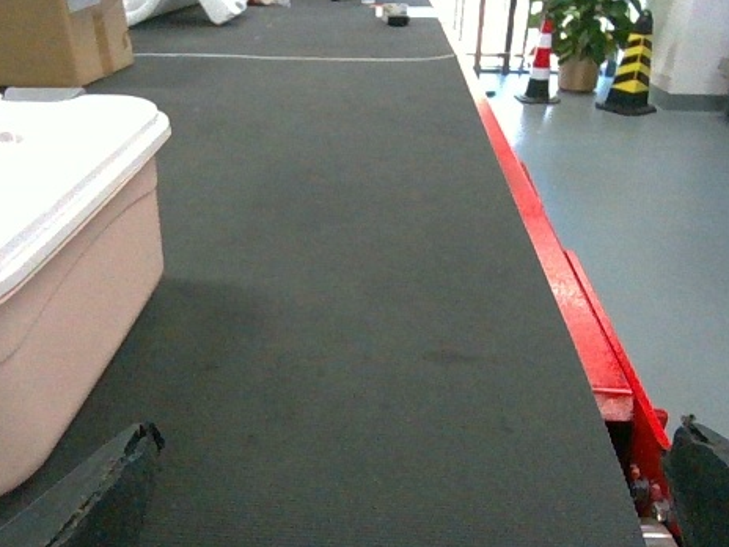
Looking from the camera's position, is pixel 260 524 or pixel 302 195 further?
pixel 302 195

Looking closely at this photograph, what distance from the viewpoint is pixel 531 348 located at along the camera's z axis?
490 mm

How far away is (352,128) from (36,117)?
60.3 centimetres

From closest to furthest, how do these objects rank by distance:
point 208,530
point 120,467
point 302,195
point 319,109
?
point 120,467, point 208,530, point 302,195, point 319,109

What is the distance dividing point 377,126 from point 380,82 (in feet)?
1.035

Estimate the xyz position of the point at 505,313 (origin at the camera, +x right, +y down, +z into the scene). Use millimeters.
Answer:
(118, 34, 533)

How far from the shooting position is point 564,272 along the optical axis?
0.612 metres

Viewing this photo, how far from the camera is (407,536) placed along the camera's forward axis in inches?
13.39

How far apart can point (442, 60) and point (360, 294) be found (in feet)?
3.594

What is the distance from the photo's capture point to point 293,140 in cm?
95.2

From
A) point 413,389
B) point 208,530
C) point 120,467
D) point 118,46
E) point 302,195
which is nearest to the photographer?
point 120,467

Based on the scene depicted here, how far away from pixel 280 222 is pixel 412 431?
0.353 m

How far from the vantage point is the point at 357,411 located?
0.424 metres

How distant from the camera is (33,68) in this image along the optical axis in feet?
3.931

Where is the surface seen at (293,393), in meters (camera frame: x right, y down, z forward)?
(-0.051, 0.085, 0.437)

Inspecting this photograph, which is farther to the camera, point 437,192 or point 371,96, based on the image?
point 371,96

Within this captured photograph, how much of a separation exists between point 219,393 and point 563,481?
23.3 centimetres

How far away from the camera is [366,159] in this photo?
0.883 m

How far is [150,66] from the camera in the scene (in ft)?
4.646

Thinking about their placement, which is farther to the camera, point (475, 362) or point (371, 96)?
point (371, 96)

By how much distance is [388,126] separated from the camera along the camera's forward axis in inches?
40.24

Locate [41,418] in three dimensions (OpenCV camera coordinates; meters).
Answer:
(-0.183, 0.082, 0.347)

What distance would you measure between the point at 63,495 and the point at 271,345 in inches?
16.09
